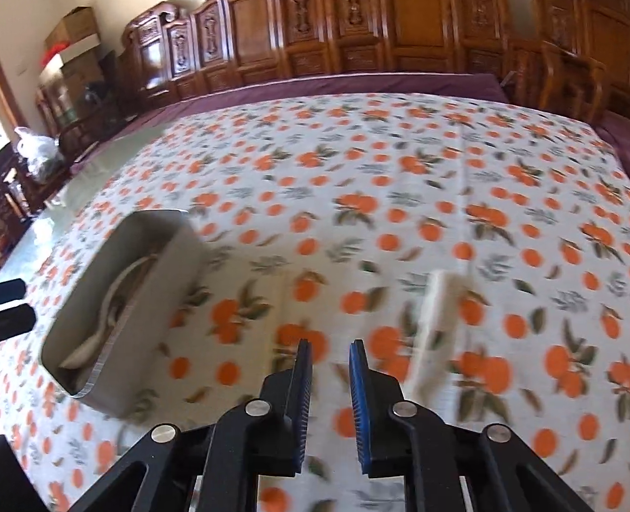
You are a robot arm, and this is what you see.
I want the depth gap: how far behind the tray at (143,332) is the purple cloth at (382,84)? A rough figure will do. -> 66cm
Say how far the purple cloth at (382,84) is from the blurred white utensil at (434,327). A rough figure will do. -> 93cm
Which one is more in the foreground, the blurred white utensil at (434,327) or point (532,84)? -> the blurred white utensil at (434,327)
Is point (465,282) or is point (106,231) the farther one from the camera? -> point (106,231)
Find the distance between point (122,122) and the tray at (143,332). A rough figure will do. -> 186cm
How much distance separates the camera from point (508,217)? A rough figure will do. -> 27cm
